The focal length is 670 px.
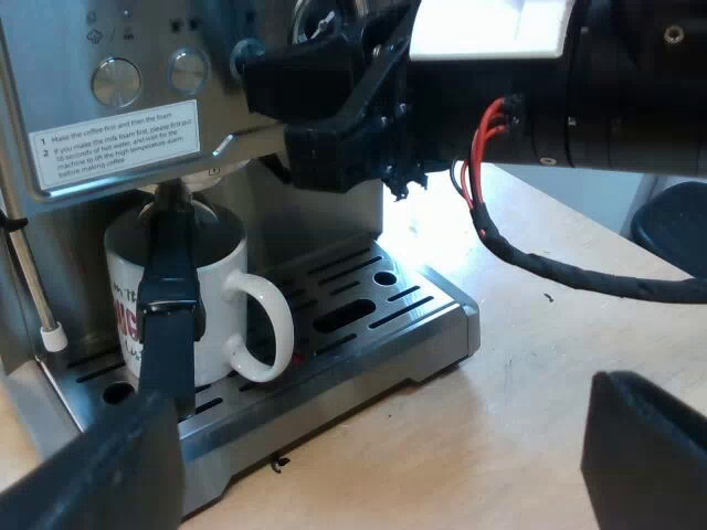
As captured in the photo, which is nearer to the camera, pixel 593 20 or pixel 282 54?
pixel 593 20

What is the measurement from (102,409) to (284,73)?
248 millimetres

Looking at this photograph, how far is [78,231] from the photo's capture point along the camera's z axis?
1.312 ft

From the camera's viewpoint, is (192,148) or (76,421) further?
(76,421)

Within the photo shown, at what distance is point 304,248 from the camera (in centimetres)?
54.4

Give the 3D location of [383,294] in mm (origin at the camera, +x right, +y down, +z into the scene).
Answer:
(17, 10, 521)

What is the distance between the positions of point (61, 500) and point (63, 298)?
36.8cm

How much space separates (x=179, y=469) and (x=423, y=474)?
36.3 centimetres

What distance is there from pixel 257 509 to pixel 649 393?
0.361 metres

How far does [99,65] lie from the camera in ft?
0.823

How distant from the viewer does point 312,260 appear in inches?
21.56

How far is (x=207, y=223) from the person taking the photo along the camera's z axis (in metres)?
0.400

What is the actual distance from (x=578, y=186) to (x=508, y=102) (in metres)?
1.370

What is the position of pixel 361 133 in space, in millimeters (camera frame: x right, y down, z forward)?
(0, -46, 205)

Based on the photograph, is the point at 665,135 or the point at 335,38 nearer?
the point at 665,135

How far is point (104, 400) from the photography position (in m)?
0.412

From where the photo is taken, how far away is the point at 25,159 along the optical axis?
0.252 m

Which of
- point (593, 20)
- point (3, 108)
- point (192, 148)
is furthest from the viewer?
point (192, 148)

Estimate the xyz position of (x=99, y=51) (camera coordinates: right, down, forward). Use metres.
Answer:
(-0.096, -0.085, 0.248)

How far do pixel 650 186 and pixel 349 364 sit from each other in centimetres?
113.7

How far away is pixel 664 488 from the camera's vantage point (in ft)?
0.309

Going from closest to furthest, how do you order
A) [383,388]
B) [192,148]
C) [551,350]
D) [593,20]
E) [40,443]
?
[593,20], [192,148], [40,443], [383,388], [551,350]

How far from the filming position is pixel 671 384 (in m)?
0.558
